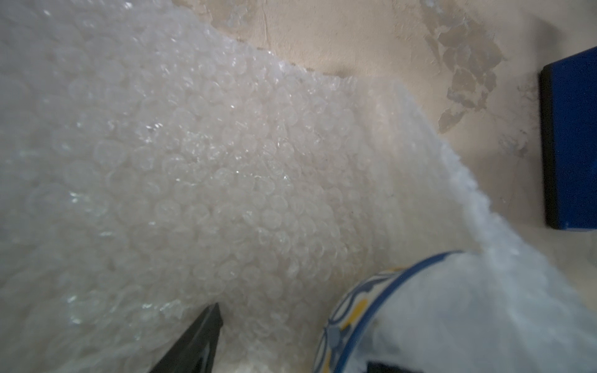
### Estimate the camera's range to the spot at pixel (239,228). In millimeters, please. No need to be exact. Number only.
99

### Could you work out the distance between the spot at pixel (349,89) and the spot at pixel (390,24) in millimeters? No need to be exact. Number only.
55

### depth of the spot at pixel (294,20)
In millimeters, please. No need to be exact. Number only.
113

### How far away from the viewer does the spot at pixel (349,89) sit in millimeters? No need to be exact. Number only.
121

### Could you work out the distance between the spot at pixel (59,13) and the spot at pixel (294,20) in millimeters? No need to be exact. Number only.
100

